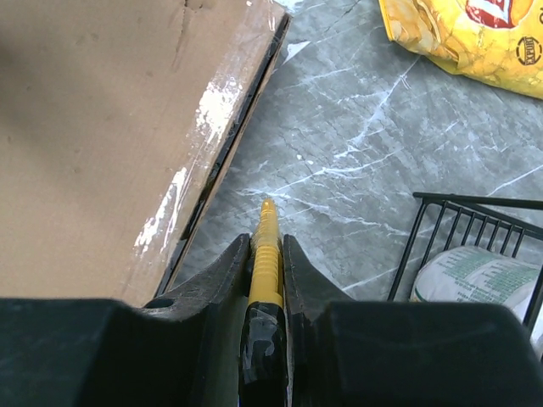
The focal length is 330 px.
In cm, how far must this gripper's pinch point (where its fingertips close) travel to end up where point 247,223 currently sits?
13.8

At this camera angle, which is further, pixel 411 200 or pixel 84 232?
pixel 411 200

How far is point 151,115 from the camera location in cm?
21.0

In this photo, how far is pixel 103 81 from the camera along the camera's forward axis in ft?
0.68

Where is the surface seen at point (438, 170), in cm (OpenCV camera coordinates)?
(14.6, -2.9, 30.3)

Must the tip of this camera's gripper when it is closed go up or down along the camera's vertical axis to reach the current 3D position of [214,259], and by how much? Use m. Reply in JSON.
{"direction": "down", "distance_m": 0.030}

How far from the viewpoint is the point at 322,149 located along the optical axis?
289 millimetres

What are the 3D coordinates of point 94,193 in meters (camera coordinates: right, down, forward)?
(-0.116, -0.005, 0.210)

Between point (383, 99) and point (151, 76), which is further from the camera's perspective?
point (383, 99)

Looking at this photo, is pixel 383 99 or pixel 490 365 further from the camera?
pixel 383 99

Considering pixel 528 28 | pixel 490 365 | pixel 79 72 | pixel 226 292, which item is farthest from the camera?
pixel 528 28

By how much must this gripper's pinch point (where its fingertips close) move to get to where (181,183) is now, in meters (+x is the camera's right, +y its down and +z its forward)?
(-0.056, -0.030, 0.065)

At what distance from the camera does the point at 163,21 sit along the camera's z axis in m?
0.21

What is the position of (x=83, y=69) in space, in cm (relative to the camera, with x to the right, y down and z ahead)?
(-12.0, -8.2, 20.5)

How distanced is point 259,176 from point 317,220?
0.06 m

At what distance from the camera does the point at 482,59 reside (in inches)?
10.68

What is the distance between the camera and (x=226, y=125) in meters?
0.21

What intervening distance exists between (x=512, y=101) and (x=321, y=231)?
217mm

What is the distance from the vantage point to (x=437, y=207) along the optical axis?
303 mm

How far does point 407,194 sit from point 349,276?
9.1 centimetres

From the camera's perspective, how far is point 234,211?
0.930 feet

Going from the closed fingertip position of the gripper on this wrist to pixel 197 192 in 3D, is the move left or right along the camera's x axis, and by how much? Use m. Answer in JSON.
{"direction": "left", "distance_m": 0.047}

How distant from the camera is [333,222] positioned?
29.4cm

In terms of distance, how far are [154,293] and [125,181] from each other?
0.07 metres

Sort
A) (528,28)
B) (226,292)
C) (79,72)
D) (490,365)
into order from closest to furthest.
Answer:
(490,365)
(226,292)
(79,72)
(528,28)

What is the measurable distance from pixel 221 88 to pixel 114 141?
7.5cm

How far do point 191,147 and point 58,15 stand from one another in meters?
0.11
